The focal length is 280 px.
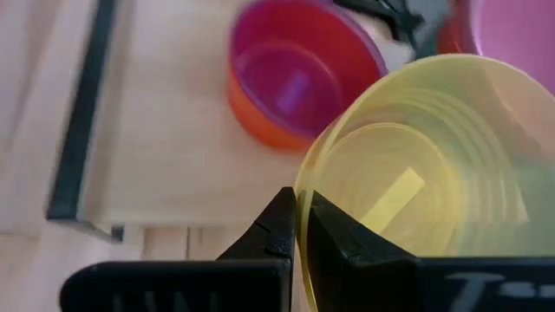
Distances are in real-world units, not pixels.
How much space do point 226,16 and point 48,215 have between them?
0.199 m

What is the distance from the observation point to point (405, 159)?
0.483 feet

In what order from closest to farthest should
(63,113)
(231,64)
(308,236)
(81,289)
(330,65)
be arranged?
1. (81,289)
2. (308,236)
3. (231,64)
4. (330,65)
5. (63,113)

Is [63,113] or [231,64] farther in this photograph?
[63,113]

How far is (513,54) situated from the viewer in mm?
208

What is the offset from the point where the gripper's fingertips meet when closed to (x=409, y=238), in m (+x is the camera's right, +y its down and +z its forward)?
(0.060, 0.024, 0.037)

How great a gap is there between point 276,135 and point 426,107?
3.53 inches

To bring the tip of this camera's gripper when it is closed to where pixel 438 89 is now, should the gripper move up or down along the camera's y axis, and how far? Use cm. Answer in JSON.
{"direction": "up", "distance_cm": 4.9}

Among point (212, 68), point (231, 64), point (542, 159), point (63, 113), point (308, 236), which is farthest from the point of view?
point (63, 113)

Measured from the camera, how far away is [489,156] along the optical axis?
0.142m

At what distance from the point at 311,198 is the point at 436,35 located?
0.203 m

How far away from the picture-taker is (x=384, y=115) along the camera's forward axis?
0.451 feet

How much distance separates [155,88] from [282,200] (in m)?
0.151

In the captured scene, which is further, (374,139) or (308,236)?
(374,139)

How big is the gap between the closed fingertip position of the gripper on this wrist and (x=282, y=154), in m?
0.109

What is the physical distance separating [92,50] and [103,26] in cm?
1.9

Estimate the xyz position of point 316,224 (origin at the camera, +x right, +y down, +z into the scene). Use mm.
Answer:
(12, 19, 81)

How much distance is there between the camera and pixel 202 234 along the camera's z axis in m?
0.314

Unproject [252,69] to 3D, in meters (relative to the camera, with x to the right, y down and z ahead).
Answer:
(-0.017, -0.070, 0.227)

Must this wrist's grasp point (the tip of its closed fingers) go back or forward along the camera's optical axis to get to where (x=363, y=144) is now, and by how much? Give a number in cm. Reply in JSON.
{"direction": "forward", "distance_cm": 3.1}

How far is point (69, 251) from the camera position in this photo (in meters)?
0.265

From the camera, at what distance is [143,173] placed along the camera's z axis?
17.6 cm

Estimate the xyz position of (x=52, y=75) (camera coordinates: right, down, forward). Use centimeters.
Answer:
(-25.0, -9.1, 31.6)

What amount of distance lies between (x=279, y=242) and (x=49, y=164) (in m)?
0.318

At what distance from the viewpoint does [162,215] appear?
6.77 inches

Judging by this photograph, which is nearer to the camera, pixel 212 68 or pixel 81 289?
pixel 81 289

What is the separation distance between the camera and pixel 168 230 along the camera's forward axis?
30.2 centimetres
